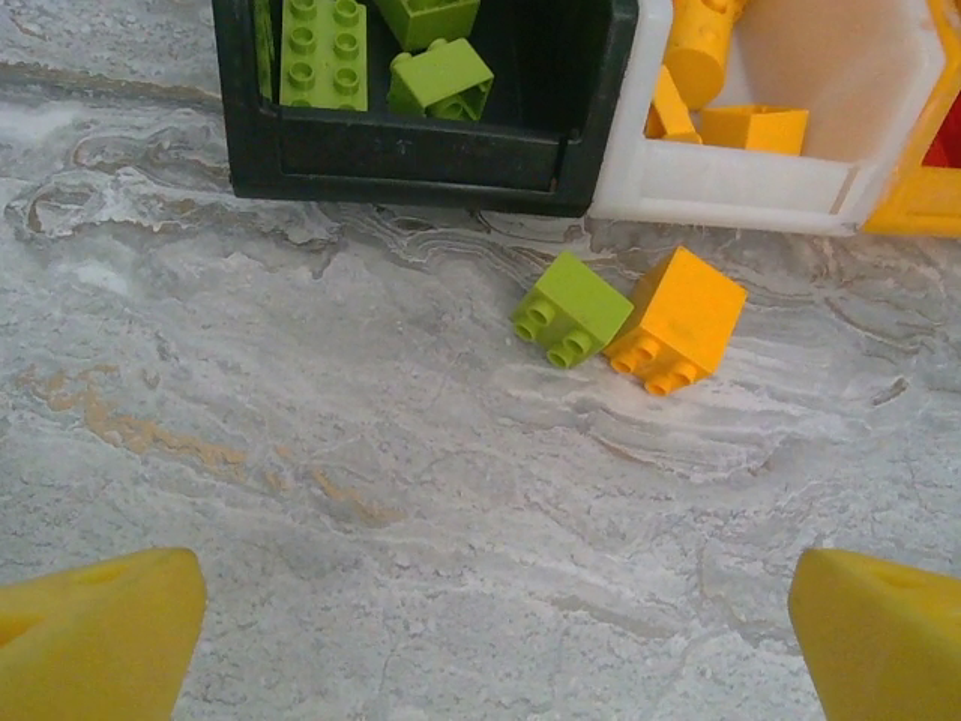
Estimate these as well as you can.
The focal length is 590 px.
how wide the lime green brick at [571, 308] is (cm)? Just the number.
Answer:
3.1
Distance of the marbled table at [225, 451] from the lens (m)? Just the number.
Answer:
0.187
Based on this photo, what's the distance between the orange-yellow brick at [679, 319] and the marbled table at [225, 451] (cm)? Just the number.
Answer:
15.7
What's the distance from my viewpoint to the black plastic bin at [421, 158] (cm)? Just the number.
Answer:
19.0
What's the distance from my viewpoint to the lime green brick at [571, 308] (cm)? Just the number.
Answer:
19.6
